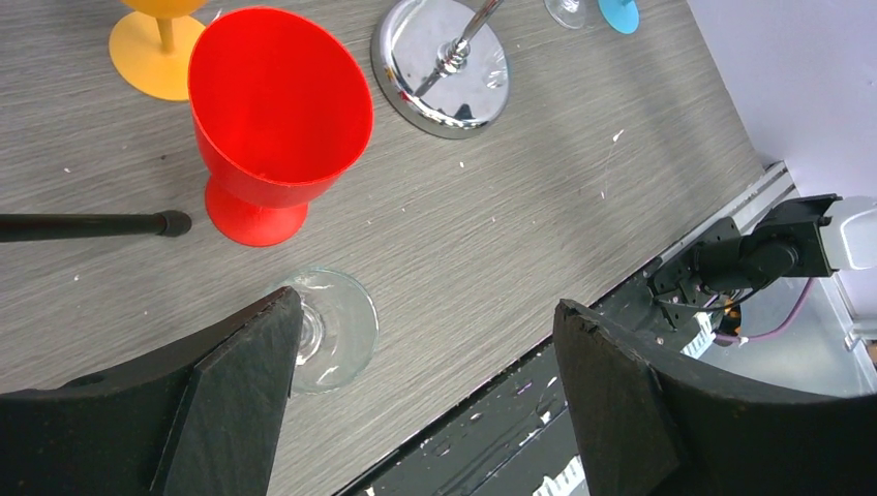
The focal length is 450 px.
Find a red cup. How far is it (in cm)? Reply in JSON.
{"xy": [278, 87], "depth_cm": 24.9}
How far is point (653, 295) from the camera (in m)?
0.521
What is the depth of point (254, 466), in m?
0.108
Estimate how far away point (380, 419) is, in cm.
35.6
